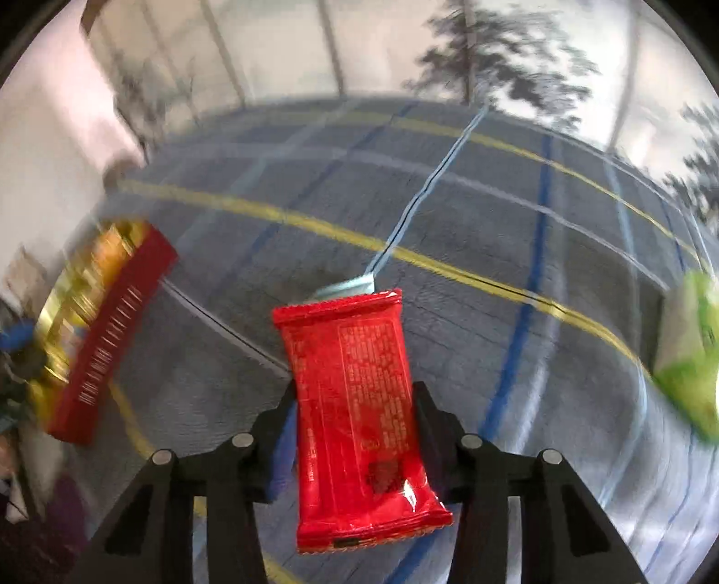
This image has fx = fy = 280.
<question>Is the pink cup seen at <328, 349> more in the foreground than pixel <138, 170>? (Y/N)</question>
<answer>I can't answer that: there isn't a pink cup in the photo.</answer>
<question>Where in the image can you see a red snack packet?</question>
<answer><356, 407></answer>
